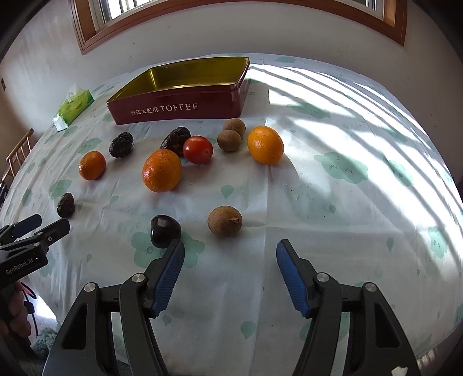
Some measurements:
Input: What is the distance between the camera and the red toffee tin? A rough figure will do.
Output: roughly 23 cm
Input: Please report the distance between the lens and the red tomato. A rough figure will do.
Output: roughly 17 cm
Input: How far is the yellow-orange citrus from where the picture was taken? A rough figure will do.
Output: roughly 16 cm
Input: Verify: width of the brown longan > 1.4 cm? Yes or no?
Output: yes
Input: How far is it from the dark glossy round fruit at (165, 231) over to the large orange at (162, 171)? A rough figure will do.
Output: roughly 5 cm
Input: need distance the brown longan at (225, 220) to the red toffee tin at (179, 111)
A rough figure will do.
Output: roughly 18 cm
